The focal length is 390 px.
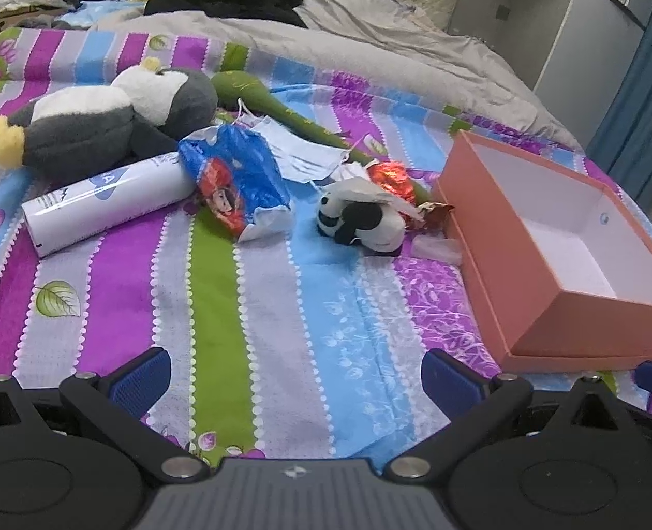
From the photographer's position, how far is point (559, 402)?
3.18 inches

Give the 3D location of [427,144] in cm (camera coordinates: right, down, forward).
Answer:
(19.7, -22.9, 70.3)

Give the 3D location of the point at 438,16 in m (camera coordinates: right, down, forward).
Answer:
(0.655, -1.383, 1.790)

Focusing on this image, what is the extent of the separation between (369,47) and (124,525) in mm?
930

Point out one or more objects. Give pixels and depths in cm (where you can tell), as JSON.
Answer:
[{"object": "wardrobe", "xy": [557, 4], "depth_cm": 146.5}, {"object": "blue snack bag", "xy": [236, 180], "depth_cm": 42.6}, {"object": "grey duvet", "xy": [375, 41]}, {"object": "open orange box", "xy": [557, 252], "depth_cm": 56.5}, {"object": "long green plush", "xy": [277, 111], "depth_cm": 61.1}, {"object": "white tube", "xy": [107, 203], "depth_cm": 35.4}]

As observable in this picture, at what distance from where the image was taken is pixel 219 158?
0.419 metres

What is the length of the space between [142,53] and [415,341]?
0.700 meters

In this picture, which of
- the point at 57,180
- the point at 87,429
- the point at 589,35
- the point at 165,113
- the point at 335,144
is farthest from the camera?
the point at 589,35

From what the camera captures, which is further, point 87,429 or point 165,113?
point 165,113

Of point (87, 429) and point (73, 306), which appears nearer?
point (87, 429)

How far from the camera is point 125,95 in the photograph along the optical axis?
420mm

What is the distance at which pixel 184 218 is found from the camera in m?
0.433

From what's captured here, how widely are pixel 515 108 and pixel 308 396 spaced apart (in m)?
0.964

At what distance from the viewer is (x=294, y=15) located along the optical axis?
95.1cm

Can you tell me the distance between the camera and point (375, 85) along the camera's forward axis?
29.09 inches

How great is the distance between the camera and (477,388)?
96 millimetres

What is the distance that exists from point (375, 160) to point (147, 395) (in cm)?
50.4

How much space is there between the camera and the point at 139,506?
0.147 feet
